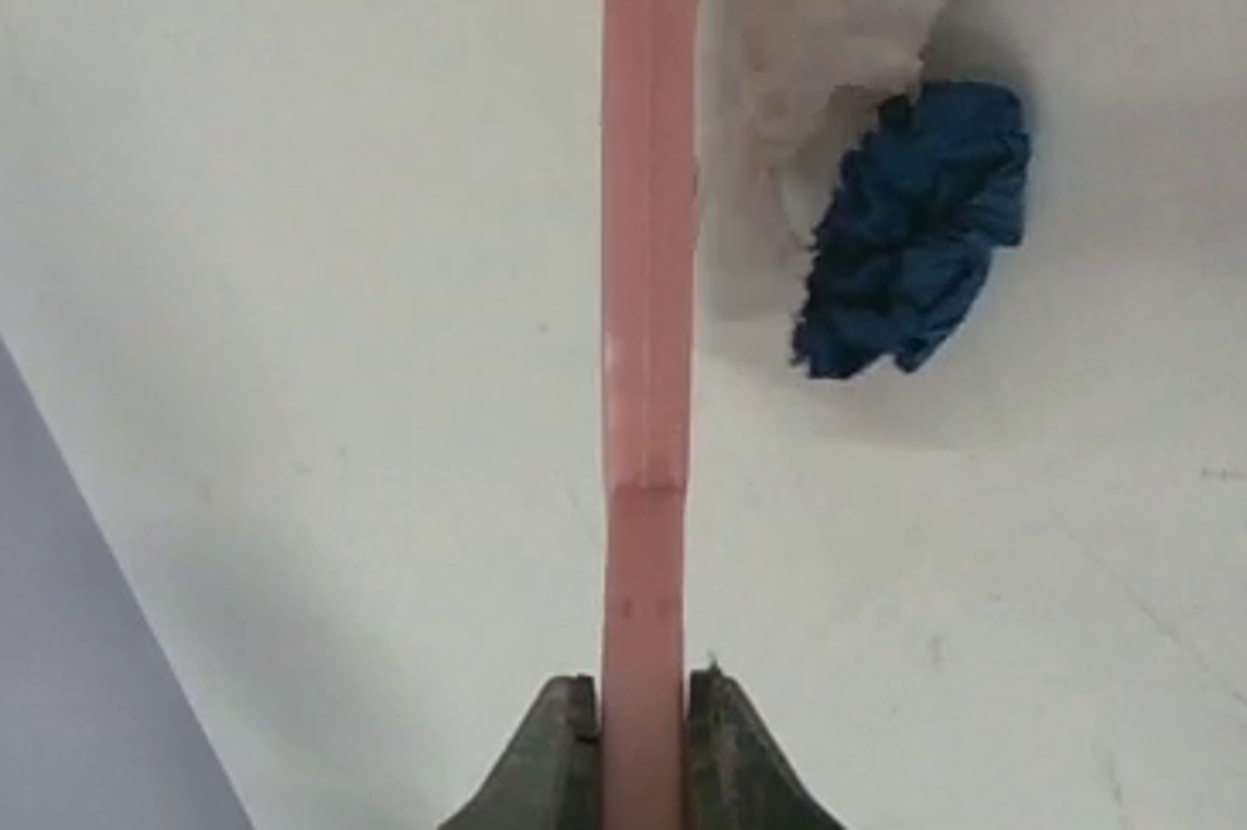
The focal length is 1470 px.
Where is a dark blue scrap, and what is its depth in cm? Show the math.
Pixel: (927, 203)
Edges: (890, 357), (953, 84)
Size in pixels = sqrt((953 - 890)**2 + (357 - 84)**2) = 280 px
Actual size ~ 4.6 cm
Depth = focal length * actual size / size in pixels = 1470 * 4.6 / 280 = 24.1 cm
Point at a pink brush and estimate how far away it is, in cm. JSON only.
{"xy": [633, 254], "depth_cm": 15.3}
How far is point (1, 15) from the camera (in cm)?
48.8
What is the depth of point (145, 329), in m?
0.533
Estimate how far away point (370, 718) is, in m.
0.554
